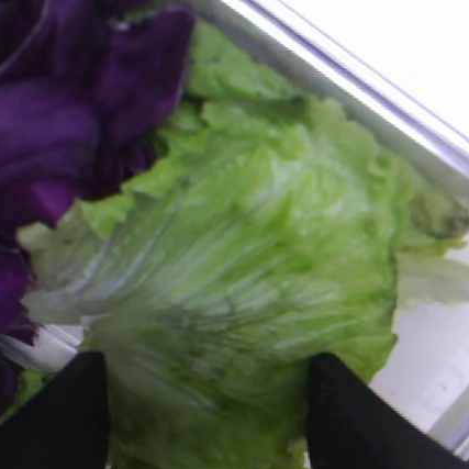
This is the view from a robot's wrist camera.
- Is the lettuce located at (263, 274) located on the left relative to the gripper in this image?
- No.
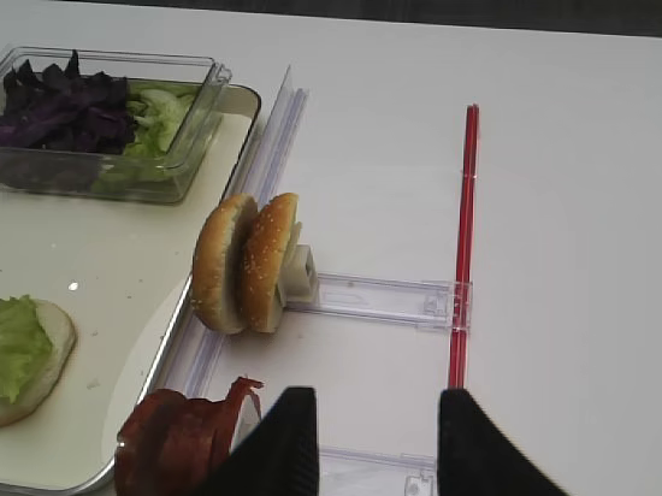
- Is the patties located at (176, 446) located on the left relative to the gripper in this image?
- Yes.
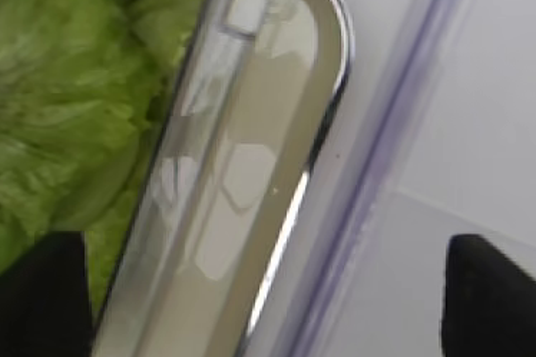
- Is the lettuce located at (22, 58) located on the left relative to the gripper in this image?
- Yes.
